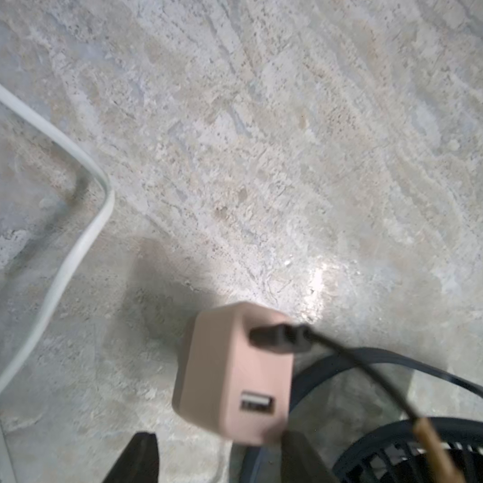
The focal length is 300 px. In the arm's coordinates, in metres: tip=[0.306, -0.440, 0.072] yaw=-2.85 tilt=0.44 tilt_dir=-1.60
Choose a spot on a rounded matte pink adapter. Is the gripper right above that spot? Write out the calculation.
Rounded matte pink adapter: at (227, 374)
Spot straight below the gripper: (202, 370)
Gap right in the picture ≈ 0.003 m
Gap up in the picture ≈ 0.021 m
Picture right, in the arm's axes = (cos(yaw), sin(yaw)) = (cos(-2.85), sin(-2.85)) = (-0.958, -0.287)
Picture up, in the arm's axes = (-sin(yaw), cos(yaw)) = (0.287, -0.958)
Move = gap right × picture right + gap up × picture up = 0.003 × (-0.958, -0.287) + 0.021 × (0.287, -0.958) = (0.003, -0.021) m
Goal = tip + move = (0.306, -0.440) + (0.003, -0.021) = (0.309, -0.461) m
Length of the move = √(0.003² + (-0.021)²) = 0.021 m
Lined up (within 0.02 m)? 0.021 ≥ 0.02, so no
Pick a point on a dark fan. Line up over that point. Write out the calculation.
Dark fan: at (397, 471)
Spot straight below the gripper: (202, 370)
Gap right in the picture ≈ 0.078 m
Gap up in the picture ≈ -0.030 m
Picture right, in the arm's axes = (cos(yaw), sin(yaw)) = (cos(-2.85), sin(-2.85)) = (-0.958, -0.287)
Picture up, in the arm's axes = (-sin(yaw), cos(yaw)) = (0.287, -0.958)
Move = gap right × picture right + gap up × picture up = 0.078 × (-0.958, -0.287) + (-0.030) × (0.287, -0.958) = (-0.083, 0.006) m
Goal = tip + move = (0.306, -0.440) + (-0.083, 0.006) = (0.223, -0.434) m
Length of the move = √((-0.083)² + 0.006²) = 0.083 m
Already lined up (within 0.02 m)? 0.083 ≥ 0.02, so no
